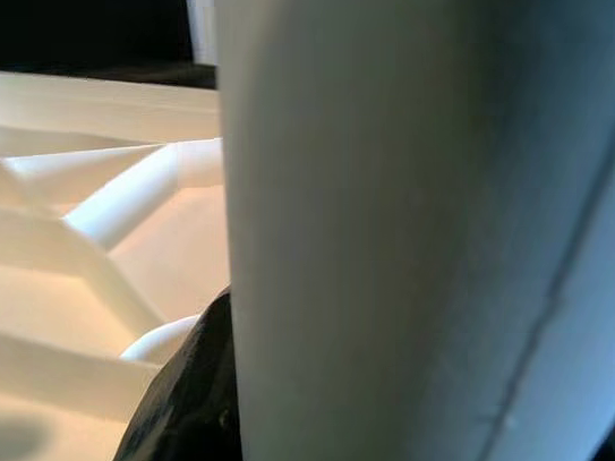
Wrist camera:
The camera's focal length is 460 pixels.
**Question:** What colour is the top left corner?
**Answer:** Black

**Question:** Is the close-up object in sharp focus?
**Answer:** No, the large object close to the camera is blurry.

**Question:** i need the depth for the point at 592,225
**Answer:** Roughly 4.3 centimetres.

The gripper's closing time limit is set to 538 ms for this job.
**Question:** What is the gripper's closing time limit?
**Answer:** The gripper's closing time limit is 538 ms.

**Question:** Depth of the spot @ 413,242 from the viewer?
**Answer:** Roughly 4.6 centimetres.

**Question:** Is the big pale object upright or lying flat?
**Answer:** Upright

